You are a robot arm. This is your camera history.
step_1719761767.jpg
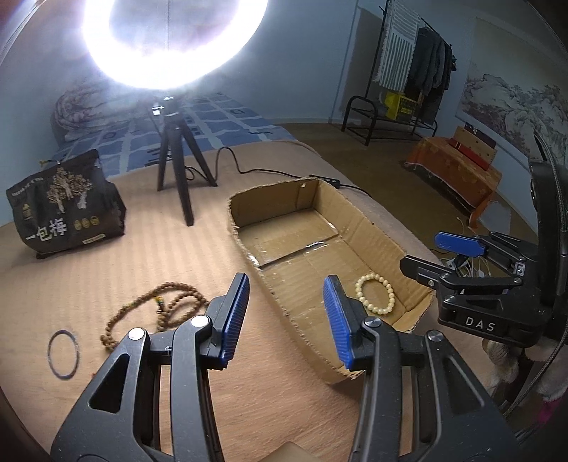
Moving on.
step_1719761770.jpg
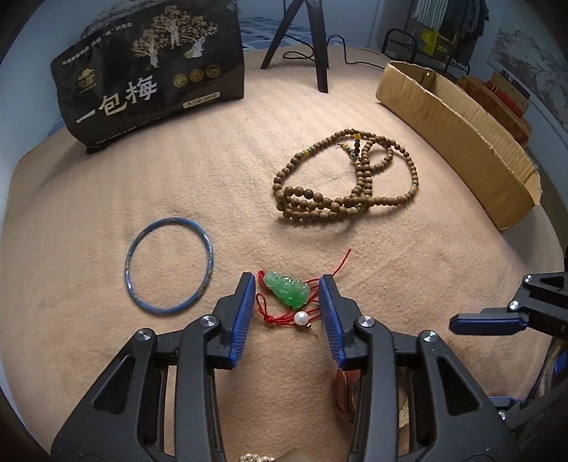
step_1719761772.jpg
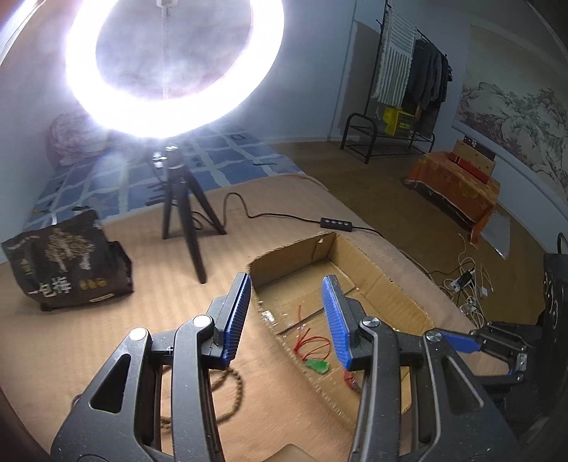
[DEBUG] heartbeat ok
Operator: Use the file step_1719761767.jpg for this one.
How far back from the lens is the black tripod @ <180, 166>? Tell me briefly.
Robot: It's roughly 300 millimetres from the lens.
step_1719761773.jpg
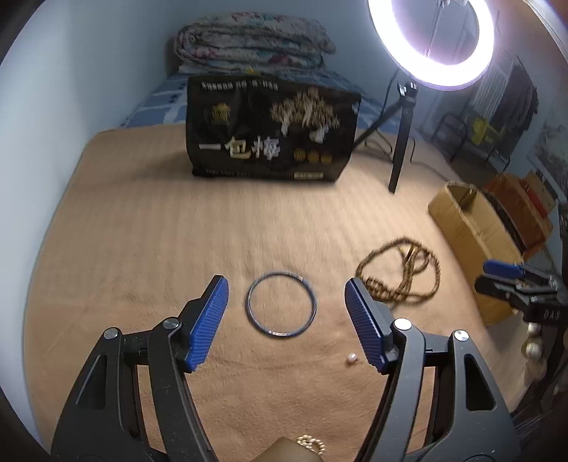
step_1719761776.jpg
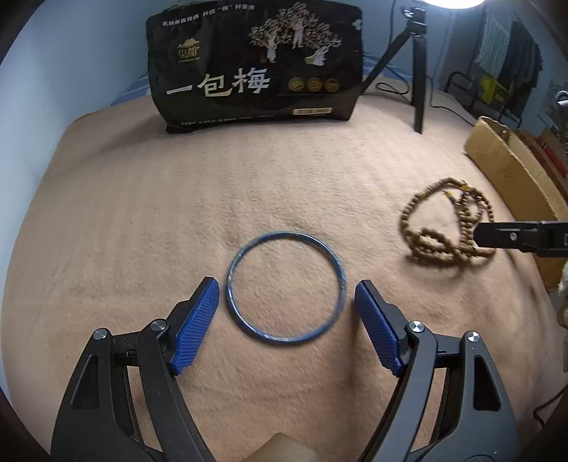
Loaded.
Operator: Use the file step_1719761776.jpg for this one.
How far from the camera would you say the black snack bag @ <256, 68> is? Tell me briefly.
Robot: Around 184 millimetres.
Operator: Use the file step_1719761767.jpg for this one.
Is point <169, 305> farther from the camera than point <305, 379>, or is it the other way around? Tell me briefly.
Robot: I'd go with point <169, 305>.
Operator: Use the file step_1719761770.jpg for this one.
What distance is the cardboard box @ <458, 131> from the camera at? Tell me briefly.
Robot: About 164 millimetres.
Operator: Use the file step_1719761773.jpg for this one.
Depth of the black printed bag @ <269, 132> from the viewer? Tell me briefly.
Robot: Roughly 273 millimetres.
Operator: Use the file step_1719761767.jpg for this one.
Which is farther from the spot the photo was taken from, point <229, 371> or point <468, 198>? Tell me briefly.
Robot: I think point <468, 198>.
